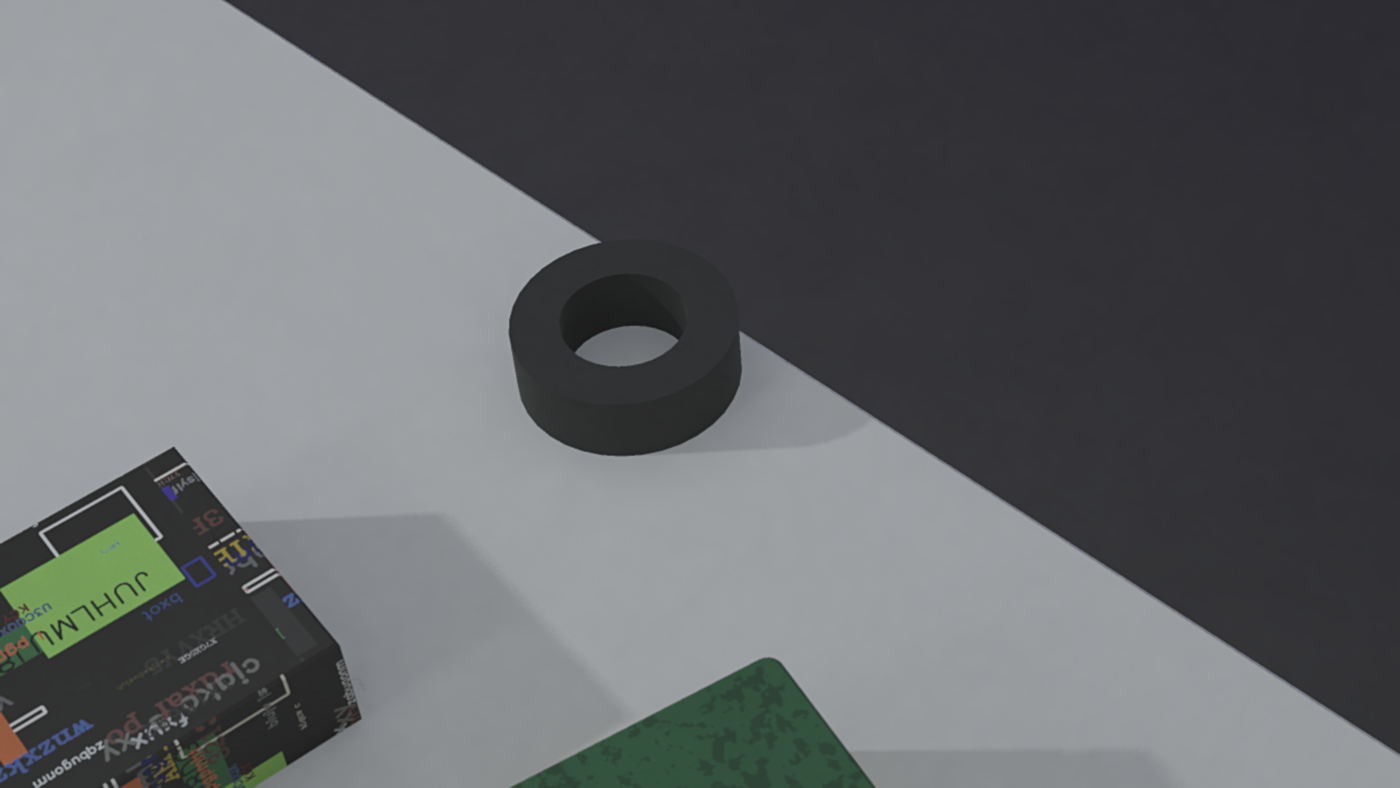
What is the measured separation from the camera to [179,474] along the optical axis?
0.524 m

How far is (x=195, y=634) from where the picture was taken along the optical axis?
493 mm

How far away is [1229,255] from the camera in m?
1.779

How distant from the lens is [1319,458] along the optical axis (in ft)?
5.364

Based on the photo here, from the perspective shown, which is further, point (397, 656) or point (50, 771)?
point (397, 656)

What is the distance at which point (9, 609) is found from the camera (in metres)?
0.501

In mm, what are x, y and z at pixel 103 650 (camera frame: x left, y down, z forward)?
(129, 55, 492)

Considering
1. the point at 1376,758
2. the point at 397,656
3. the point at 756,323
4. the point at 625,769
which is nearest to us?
the point at 625,769

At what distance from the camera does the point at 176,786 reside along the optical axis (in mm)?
482

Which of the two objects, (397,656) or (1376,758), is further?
(397,656)

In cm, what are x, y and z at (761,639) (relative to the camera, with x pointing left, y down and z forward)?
(-1.4, 5.6, 51.9)

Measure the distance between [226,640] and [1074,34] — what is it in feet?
5.193

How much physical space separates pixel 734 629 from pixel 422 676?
7.2cm

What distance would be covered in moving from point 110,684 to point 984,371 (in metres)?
1.275

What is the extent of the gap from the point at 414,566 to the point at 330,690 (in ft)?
0.167

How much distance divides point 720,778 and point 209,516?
140 millimetres

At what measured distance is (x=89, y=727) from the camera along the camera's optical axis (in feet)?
1.569

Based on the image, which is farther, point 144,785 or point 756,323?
point 756,323

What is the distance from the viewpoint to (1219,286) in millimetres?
1757

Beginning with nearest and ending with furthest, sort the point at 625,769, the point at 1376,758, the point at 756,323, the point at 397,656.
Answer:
the point at 625,769, the point at 1376,758, the point at 397,656, the point at 756,323

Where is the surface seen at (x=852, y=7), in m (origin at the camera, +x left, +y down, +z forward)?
(-0.135, -0.342, 2.015)

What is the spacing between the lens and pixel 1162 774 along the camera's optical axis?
489 millimetres

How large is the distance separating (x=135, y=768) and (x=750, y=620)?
0.462 feet
